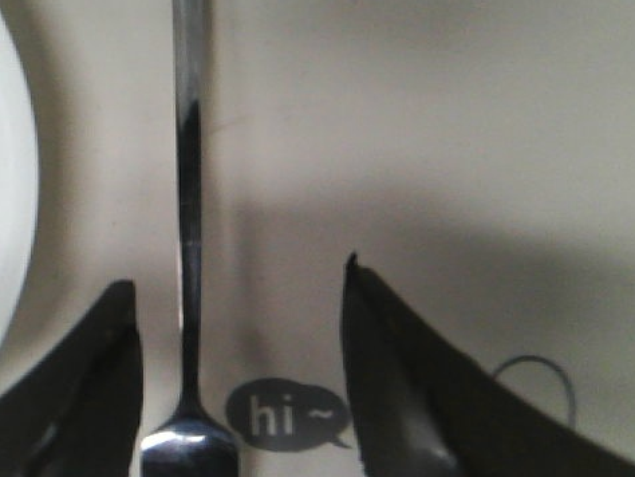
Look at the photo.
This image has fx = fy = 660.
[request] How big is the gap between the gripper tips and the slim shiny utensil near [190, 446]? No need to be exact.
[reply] around 6 cm
